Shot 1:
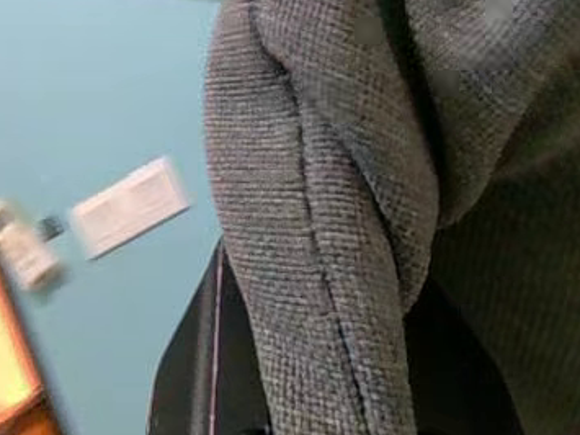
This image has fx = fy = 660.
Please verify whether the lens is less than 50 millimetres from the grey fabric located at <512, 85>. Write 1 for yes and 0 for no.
0

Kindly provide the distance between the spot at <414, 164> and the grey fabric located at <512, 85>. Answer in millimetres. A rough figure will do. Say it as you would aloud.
Thirteen millimetres

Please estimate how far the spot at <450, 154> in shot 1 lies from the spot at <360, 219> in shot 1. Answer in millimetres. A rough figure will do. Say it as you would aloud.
Fifteen millimetres

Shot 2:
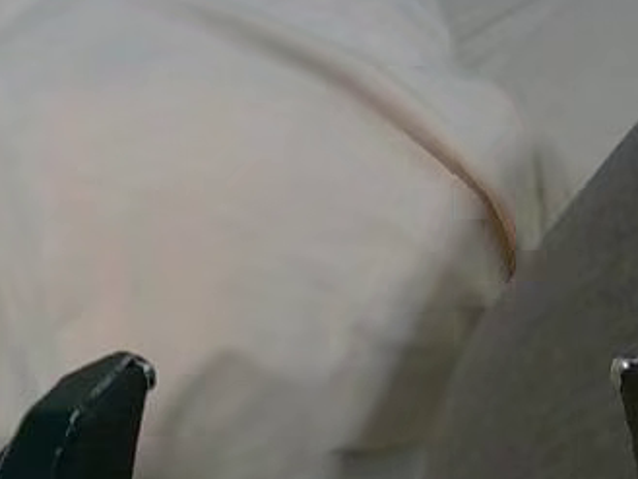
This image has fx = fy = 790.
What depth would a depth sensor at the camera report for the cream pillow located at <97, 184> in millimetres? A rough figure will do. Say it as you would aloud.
Three hundred forty-six millimetres

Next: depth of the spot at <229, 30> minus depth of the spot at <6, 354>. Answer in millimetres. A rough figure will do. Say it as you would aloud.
Ninety-three millimetres

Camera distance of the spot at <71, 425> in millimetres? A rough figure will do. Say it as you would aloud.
Eighty-three millimetres

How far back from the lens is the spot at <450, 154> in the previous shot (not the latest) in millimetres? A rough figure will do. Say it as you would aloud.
Seventy-four millimetres

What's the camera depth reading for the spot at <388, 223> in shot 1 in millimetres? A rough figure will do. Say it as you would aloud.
Sixty-nine millimetres

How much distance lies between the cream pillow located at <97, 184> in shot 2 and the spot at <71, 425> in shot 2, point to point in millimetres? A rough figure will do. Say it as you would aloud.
Two hundred seventy-five millimetres

